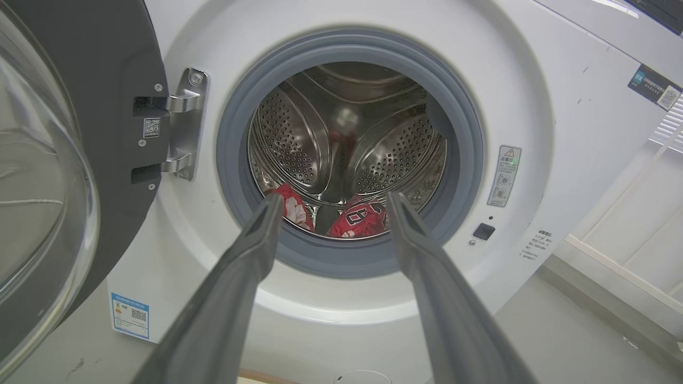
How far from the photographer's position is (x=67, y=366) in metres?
0.44

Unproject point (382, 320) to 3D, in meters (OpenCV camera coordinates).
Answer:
(0.072, 0.225, 0.437)

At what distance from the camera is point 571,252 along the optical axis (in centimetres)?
149.2

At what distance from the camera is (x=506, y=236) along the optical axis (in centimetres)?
36.9

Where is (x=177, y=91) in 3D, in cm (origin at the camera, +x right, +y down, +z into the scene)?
(-18.9, -11.0, 30.5)

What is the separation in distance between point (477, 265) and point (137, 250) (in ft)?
1.69

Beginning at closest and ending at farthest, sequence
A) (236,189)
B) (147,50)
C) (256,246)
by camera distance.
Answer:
(256,246), (147,50), (236,189)

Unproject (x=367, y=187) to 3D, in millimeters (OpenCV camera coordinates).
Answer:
(82, 6, 788)

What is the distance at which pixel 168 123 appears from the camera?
27.8cm

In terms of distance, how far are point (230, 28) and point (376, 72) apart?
42.2cm

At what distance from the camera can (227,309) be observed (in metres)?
0.07

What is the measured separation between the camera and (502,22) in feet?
0.83

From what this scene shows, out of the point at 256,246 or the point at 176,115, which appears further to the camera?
the point at 176,115

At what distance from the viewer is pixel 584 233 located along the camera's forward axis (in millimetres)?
1420

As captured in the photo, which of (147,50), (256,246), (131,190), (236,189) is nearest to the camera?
(256,246)

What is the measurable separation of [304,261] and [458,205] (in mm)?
242

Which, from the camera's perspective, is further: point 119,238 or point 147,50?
point 119,238

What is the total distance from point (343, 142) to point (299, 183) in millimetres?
182

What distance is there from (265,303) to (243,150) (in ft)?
0.84

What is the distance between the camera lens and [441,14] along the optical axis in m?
0.26

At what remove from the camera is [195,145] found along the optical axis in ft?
1.10

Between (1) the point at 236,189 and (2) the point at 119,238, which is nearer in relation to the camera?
(2) the point at 119,238

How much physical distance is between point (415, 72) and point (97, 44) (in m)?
0.28
